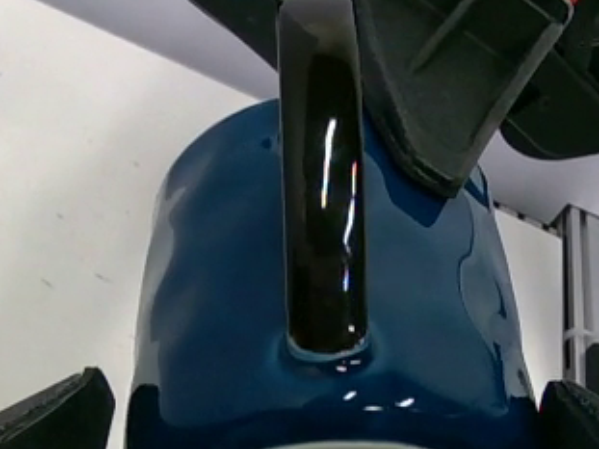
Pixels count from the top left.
distance camera the spot at pixel (156, 83)
Give it in centimeters. Somewhere near 69.7 centimeters.
What's the range from the camera to the spot at pixel (447, 191) in centimeters? About 15.2 centimeters.
In this image, which is closer: the spot at pixel (97, 139) or the spot at pixel (245, 430)? Closer: the spot at pixel (245, 430)
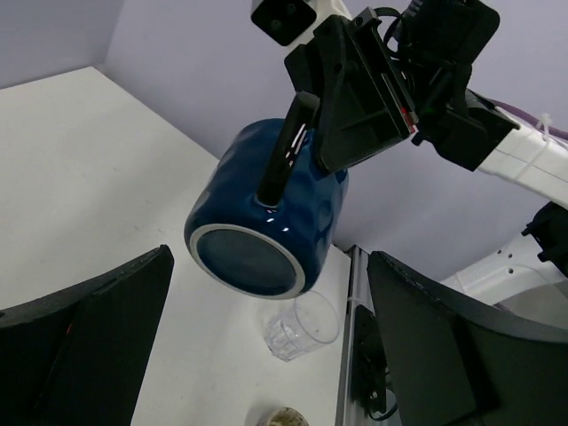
distance camera the spot at pixel (516, 61)
Give it in centimeters. Somewhere near 57.1 centimeters.
What's the range from the camera to the spot at pixel (98, 286) in centimeters? About 9.9 centimeters.
In this image, which is closer: the spot at pixel (229, 239) or the spot at pixel (71, 276)? Closer: the spot at pixel (229, 239)
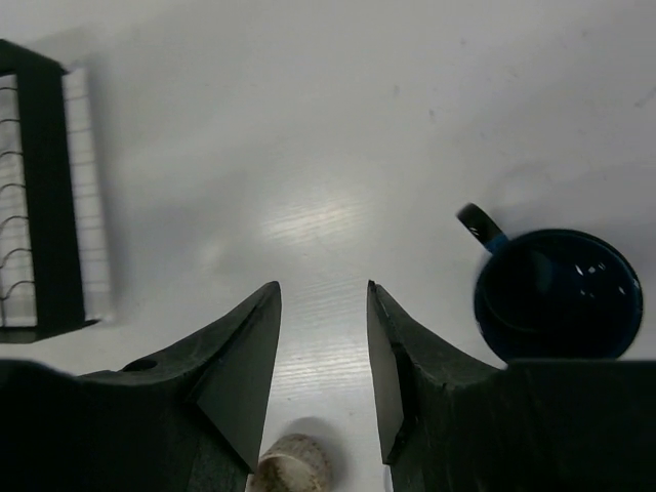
distance camera the spot at pixel (145, 14)
Give it in centimeters. Somewhere near 40.2 centimeters.
What's the range from the camera to the spot at pixel (251, 412) in centimeters? About 10.5 centimeters.
In this image, which is closer: the spot at pixel (126, 325) or the spot at pixel (255, 382)? Closer: the spot at pixel (255, 382)
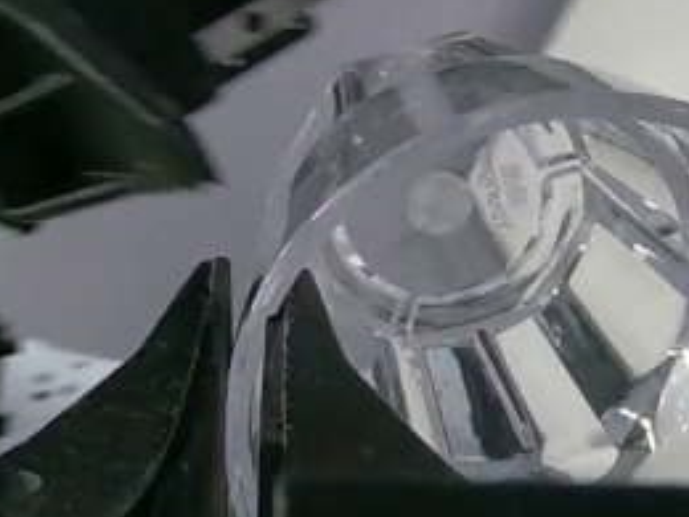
distance camera the spot at pixel (35, 171)
Give it in centimeters. Somewhere near 22.3 centimeters.
What's the range from the camera to the spot at pixel (160, 75) in centimeters? About 24.2 centimeters.
In this image, which is closer: the spot at pixel (80, 57) or the spot at pixel (88, 298)? Closer: the spot at pixel (80, 57)
